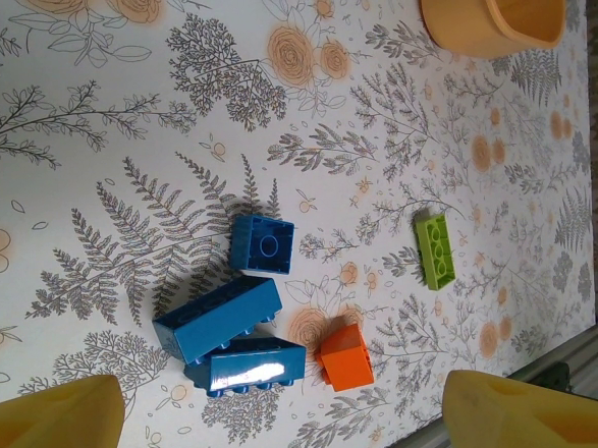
My fingers reach the orange bin at (x=490, y=30) once I move 175 millimetres right, 90 millimetres up and 302 millimetres forward.
In the gripper's forward direction, the gap from the tips to the blue lego at (x=262, y=241) measures 141 millimetres.
To center on the blue lego at (x=262, y=241), the arm must translate left.
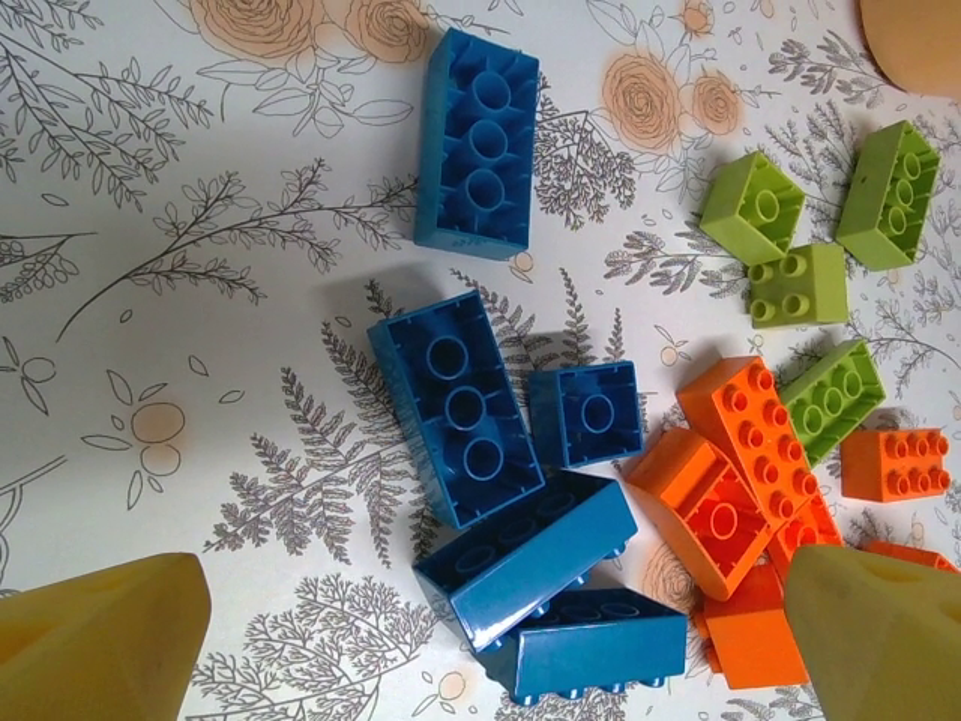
My fingers reach the light green lego at (x=892, y=184) once I move 191 millimetres right, 28 millimetres up and 216 millimetres forward.
In the gripper's forward direction, the gap from the tips to the blue brick at (x=439, y=356) measures 91 millimetres.
To center on the blue brick at (x=439, y=356), the arm must translate left.
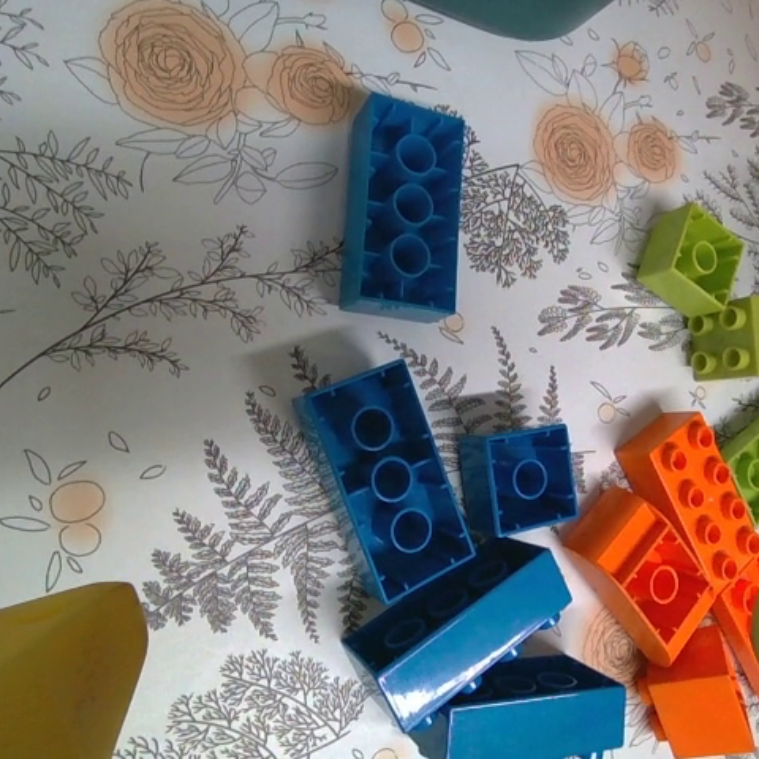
My fingers reach the light green lego at (x=690, y=261) once I move 96 millimetres right, 9 millimetres up and 166 millimetres forward.
In the gripper's forward direction, the gap from the tips to the blue brick at (x=362, y=422) measures 88 millimetres.
To center on the blue lego at (x=402, y=236), the arm must translate left.
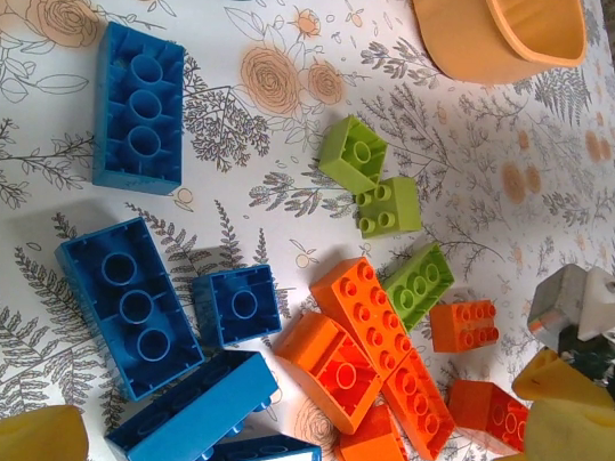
My fingers reach the blue brick at (x=175, y=433) once I move 47 millimetres left, 56 millimetres down and 48 millimetres forward.
In the gripper's forward direction, the gap from the tips to the light green lego at (x=353, y=151) measures 185 millimetres.
To center on the blue lego at (x=112, y=265), the arm must translate left.
